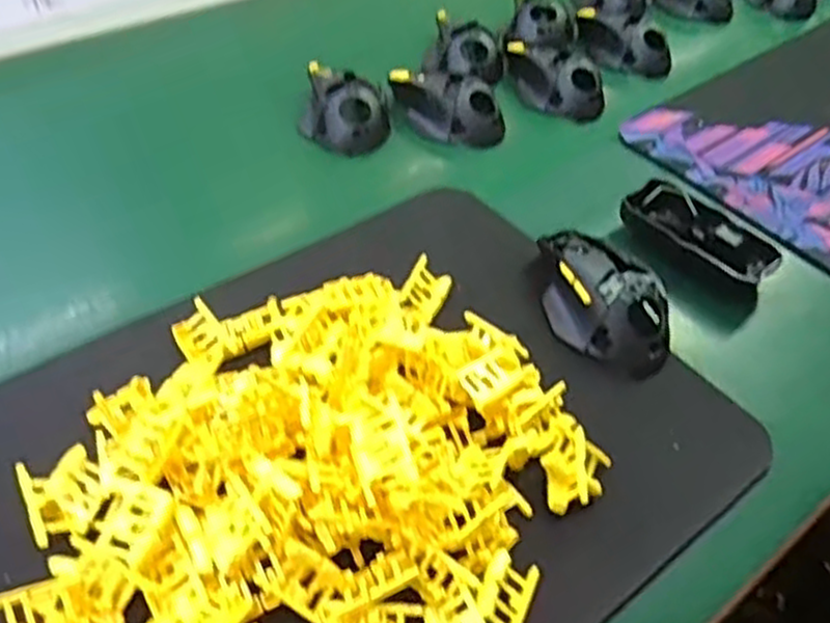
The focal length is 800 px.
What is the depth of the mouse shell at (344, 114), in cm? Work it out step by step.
Edge pixels: (344, 70), (344, 156)
Physical size: about 7.1 cm
Size in pixels = 156 - 70 = 86 px
Depth = focal length * physical size / size in pixels = 800 * 7.1 / 86 = 66.0 cm
